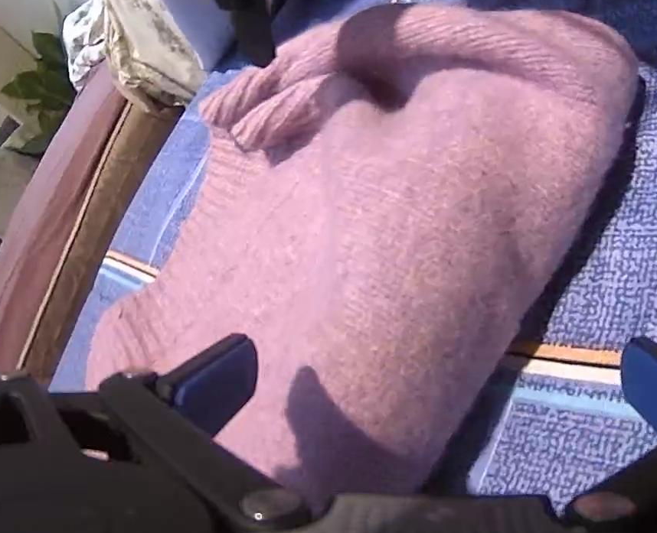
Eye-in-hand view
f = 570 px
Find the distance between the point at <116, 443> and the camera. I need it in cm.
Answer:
Approximately 9.2 centimetres
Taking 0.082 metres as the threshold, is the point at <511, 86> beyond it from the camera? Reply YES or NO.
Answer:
YES
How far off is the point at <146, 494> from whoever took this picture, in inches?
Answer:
Approximately 2.6 inches
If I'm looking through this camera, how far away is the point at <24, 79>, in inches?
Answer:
Approximately 75.9 inches
